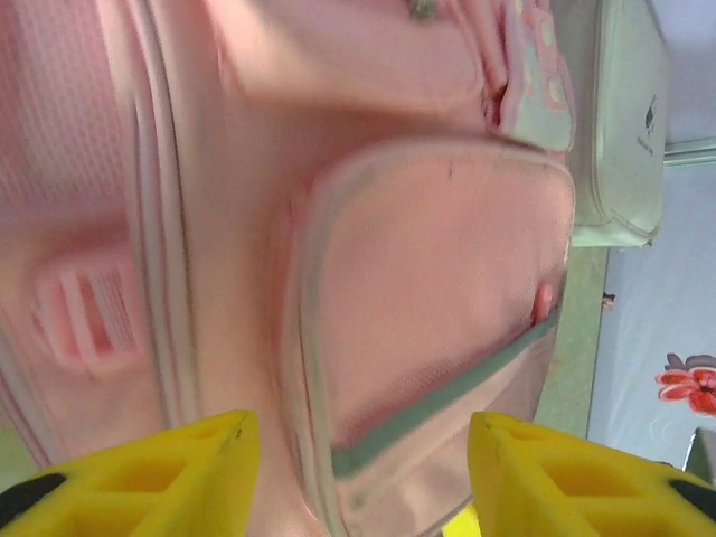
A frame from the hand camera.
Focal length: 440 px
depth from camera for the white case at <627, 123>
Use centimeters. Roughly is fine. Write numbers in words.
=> thirty-nine centimetres
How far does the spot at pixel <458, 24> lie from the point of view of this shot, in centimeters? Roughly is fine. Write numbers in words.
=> seventeen centimetres
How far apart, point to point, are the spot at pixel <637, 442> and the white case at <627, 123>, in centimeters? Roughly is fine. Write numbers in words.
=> fifty-one centimetres
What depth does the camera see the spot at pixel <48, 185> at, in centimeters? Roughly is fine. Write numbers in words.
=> ten centimetres
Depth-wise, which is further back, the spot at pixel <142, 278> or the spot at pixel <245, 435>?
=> the spot at pixel <142, 278>
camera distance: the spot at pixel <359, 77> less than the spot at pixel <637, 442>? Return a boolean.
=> true
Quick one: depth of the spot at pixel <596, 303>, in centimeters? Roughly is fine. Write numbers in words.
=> sixty-seven centimetres
